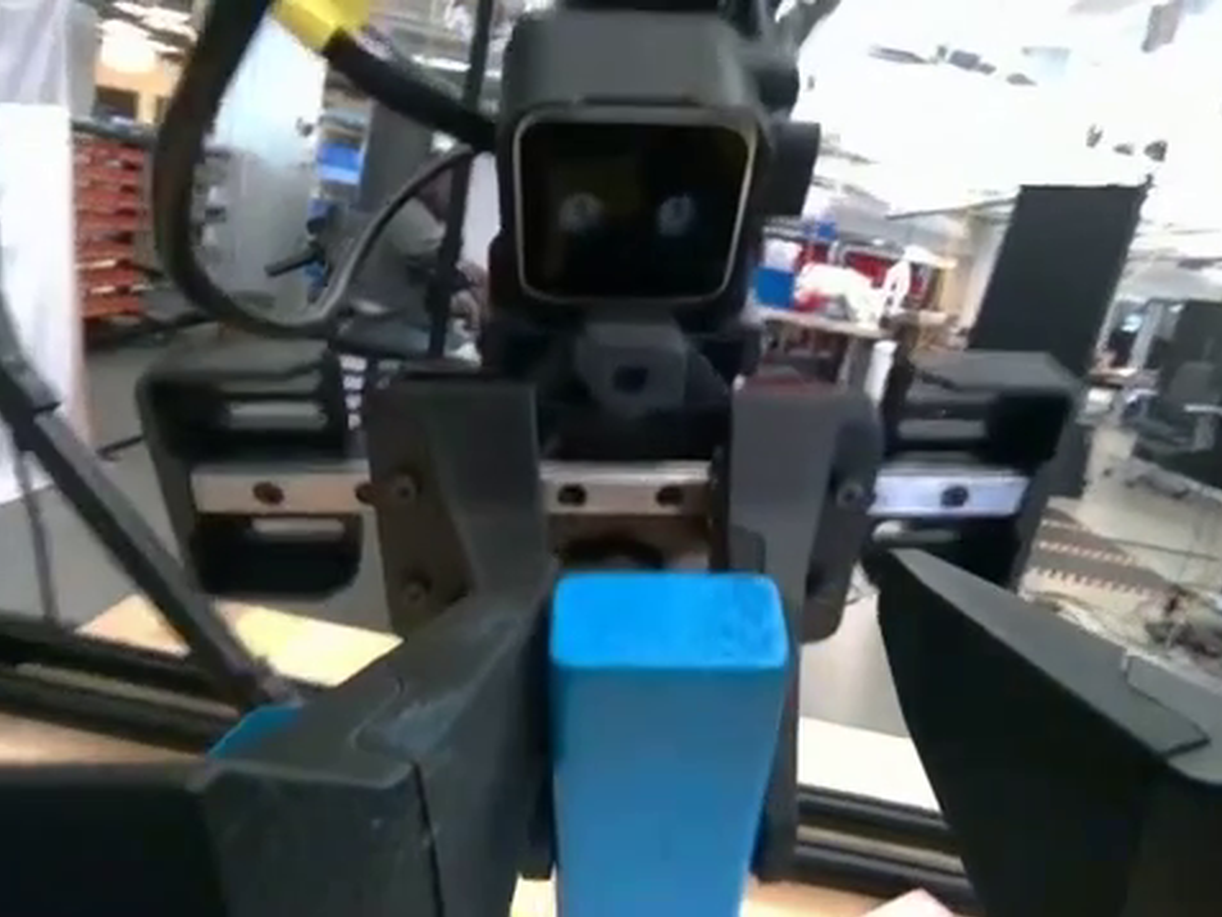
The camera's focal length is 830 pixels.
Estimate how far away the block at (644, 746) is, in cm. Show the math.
True span ≈ 2.4 cm
Endpoints: (552, 746), (774, 746)
Apparent span = 774 - 552 = 222 px
Depth = focal length * true span / apparent span = 830 * 2.4 / 222 = 9.0 cm
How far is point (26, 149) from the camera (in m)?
2.70
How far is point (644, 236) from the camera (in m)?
0.16
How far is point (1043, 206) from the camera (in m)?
3.12
